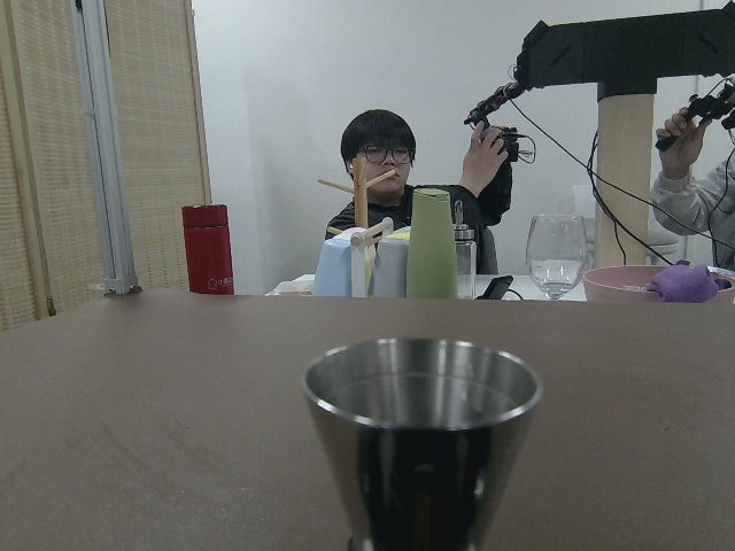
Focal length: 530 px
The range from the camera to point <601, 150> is 46in.
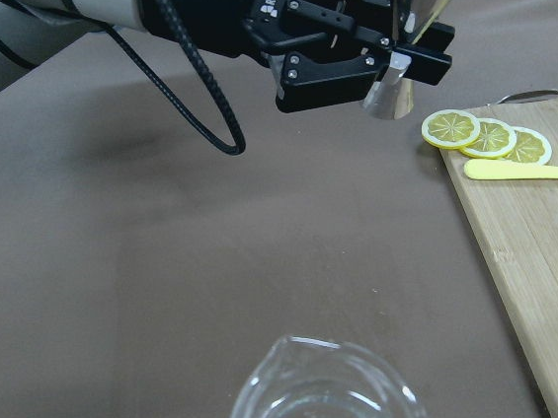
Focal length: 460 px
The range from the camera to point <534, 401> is 13in.
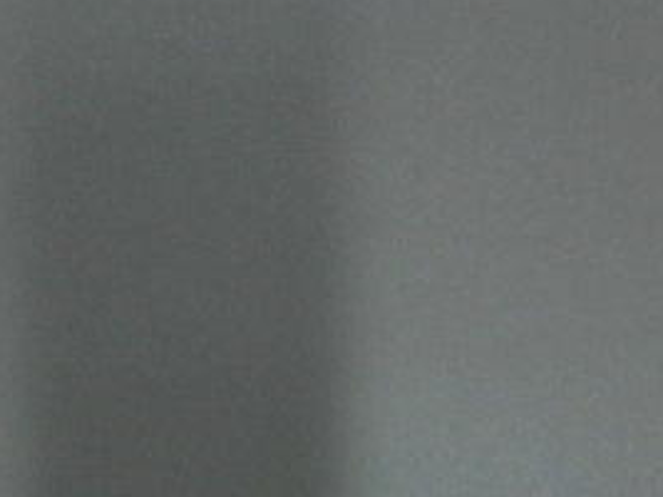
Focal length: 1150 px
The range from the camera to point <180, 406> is 14in.
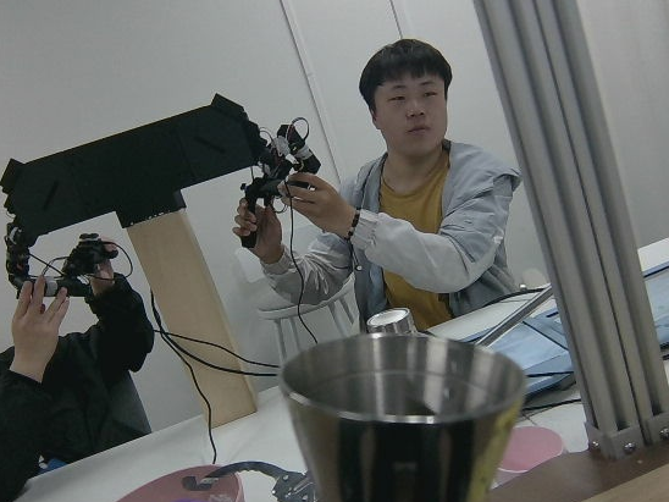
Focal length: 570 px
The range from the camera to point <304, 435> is 8in.
